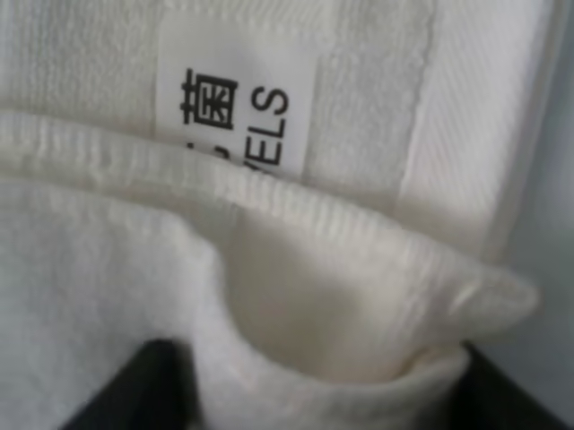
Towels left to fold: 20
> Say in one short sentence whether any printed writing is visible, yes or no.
Yes, there is printed writing in view.
> What is the depth value of point x=170, y=228?
10.4 centimetres
> Does point x=293, y=126 fall at a range of less than 6.6 centimetres from the camera?
No
> Give me the range from the camera to the white tag near x=238, y=102.
10.5 centimetres
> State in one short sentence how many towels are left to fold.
There are 20 towels left to fold.
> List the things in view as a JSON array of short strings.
["white towel fabric", "white label with black printed characters", "dark gripper fingers", "grey surface"]
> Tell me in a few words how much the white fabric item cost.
Can't tell from the photo.
